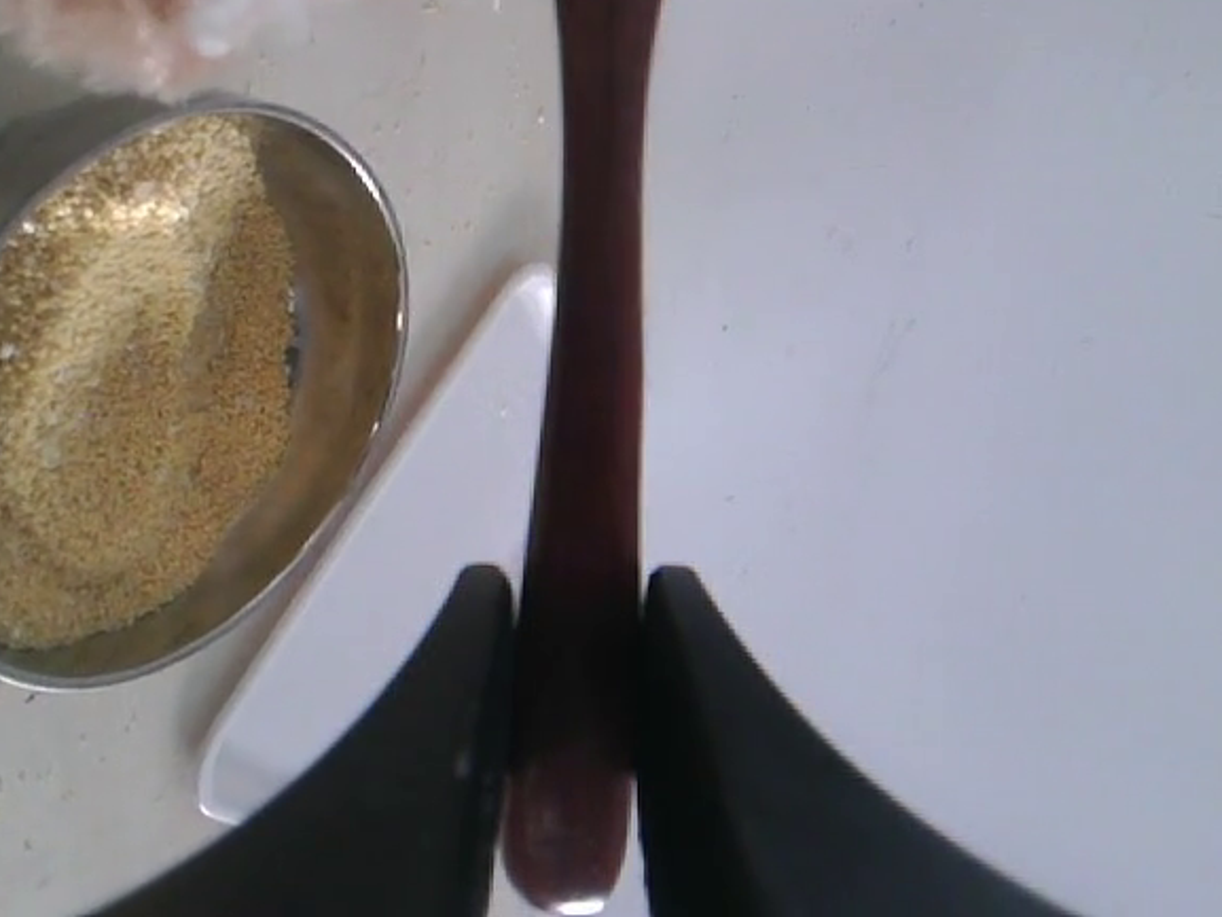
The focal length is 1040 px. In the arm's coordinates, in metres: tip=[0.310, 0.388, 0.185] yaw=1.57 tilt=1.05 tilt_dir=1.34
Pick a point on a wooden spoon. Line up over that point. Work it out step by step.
Wooden spoon: pixel (570, 790)
Spot straight below the gripper: left of the image
Gap right in the image ≈ -0.016 m, after correcting for the viewing angle (in raw pixels, the point is right of the landing spot)
Gap up in the image ≈ 0.000 m
Image right, in the arm's axes = (cos(yaw), sin(yaw)) = (cos(1.57), sin(1.57)) = (0.001, 1.000)
Image up, in the arm's axes = (-sin(yaw), cos(yaw)) = (-1.000, 0.001)
Move = gap right · image right + gap up · image up = -0.016 · (0.001, 1.000) + 0.000 · (-1.000, 0.001) = (0.000, -0.016) m
Target = tip + move = (0.310, 0.388) + (0.000, -0.016) = (0.310, 0.372) m
Length of the move = √(0.000² + (-0.016)²) = 0.016 m
Lined up to begin with (within 0.02 m)? 0.016 < 0.02, so yes
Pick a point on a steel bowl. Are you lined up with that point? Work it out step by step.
Steel bowl: pixel (335, 208)
Spot straight below the gripper: left of the image
Gap right in the image ≈ 0.110 m
Gap up in the image ≈ -0.019 m
Image right, in the arm's axes = (cos(yaw), sin(yaw)) = (cos(1.57), sin(1.57)) = (0.001, 1.000)
Image up, in the arm's axes = (-sin(yaw), cos(yaw)) = (-1.000, 0.001)
Move = gap right · image right + gap up · image up = 0.110 · (0.001, 1.000) + (-0.019) · (-1.000, 0.001) = (0.019, 0.110) m
Target = tip + move = (0.310, 0.388) + (0.019, 0.110) = (0.329, 0.498) m
Length of the move = √(0.019² + 0.110²) = 0.112 m
Lined up (within 0.02 m)? 0.112 ≥ 0.02, so no
